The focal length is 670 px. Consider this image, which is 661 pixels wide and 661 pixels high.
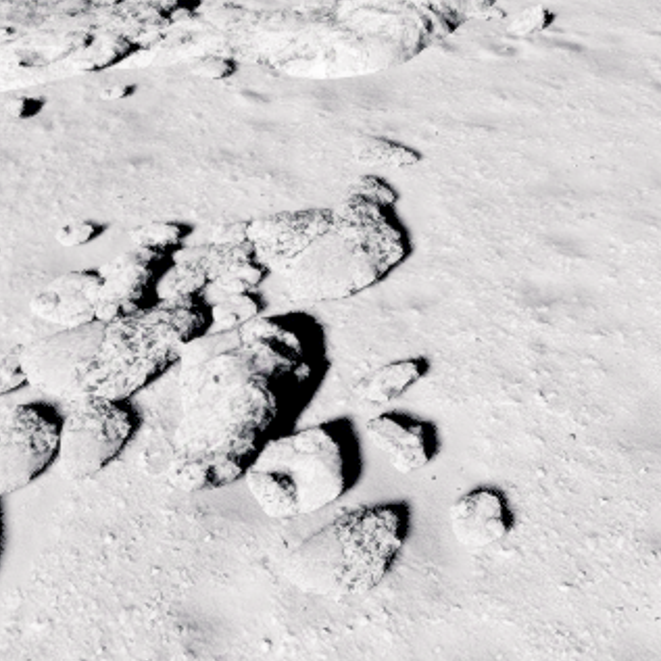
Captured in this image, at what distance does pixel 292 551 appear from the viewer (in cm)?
599

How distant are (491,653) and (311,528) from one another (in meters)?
1.98

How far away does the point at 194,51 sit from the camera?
46.7 ft

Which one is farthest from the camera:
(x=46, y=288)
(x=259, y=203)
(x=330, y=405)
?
(x=259, y=203)

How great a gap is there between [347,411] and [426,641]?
8.36 feet

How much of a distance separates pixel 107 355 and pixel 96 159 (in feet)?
16.3

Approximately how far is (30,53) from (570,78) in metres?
10.4

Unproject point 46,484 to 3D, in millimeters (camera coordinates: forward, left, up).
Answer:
(7056, 2874, -1616)

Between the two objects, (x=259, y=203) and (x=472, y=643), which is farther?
(x=259, y=203)

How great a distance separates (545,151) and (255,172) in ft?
14.6

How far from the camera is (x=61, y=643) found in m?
5.86

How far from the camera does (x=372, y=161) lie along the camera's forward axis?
10.3 metres

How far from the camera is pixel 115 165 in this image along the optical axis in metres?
11.4

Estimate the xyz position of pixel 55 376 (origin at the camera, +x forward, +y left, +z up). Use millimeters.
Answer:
(7816, 3048, -555)

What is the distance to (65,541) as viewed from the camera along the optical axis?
656cm

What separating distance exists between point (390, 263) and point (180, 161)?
4.52m

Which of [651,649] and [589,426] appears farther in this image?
[589,426]

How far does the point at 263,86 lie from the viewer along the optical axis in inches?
507

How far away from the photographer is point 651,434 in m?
6.33

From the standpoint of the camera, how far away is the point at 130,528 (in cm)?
655

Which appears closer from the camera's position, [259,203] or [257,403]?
[257,403]

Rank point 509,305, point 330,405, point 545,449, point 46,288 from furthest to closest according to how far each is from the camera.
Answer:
point 46,288 → point 509,305 → point 330,405 → point 545,449

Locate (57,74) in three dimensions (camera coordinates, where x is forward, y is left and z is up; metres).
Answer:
(14.18, 5.28, 4.96)
